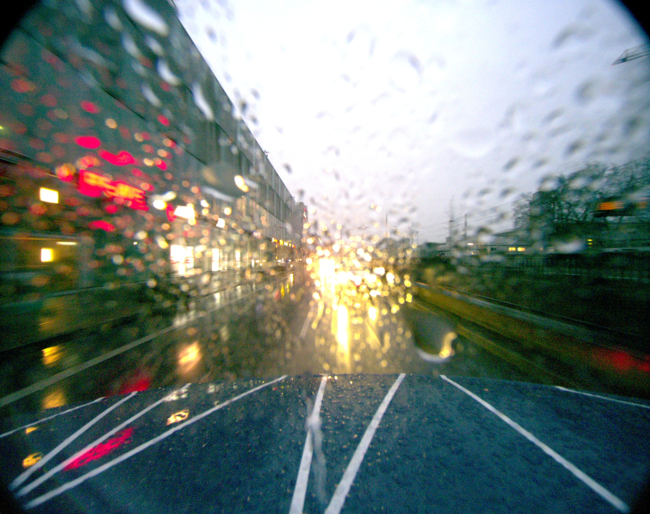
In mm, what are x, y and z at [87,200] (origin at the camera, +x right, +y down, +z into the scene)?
(-10206, -2513, 9773)

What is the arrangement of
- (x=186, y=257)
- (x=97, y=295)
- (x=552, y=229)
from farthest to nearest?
(x=552, y=229)
(x=186, y=257)
(x=97, y=295)

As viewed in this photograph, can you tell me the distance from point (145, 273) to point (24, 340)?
8838mm

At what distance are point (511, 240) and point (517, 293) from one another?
2775 inches

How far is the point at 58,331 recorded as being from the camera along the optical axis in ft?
17.5

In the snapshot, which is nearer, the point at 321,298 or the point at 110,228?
the point at 321,298

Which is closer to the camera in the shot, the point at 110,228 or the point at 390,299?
the point at 390,299

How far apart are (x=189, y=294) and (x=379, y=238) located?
43326 mm

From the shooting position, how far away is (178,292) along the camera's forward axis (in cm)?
896

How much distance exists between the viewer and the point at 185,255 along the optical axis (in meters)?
17.9

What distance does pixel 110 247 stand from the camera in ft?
35.8

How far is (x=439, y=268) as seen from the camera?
6507mm

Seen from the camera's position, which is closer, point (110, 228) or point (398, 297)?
point (398, 297)

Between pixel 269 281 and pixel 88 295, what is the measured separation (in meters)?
14.2

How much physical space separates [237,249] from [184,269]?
28.6 feet

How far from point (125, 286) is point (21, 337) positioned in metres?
7.47

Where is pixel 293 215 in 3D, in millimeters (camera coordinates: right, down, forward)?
(-8607, -11577, 59653)

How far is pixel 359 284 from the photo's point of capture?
10.2 metres

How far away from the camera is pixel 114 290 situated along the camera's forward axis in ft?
35.6

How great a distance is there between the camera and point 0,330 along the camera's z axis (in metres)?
4.91

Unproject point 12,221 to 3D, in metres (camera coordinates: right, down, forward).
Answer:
(-6.59, -0.79, 4.80)

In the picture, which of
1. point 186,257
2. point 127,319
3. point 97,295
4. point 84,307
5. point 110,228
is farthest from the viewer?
point 186,257

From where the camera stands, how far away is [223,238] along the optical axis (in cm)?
2427
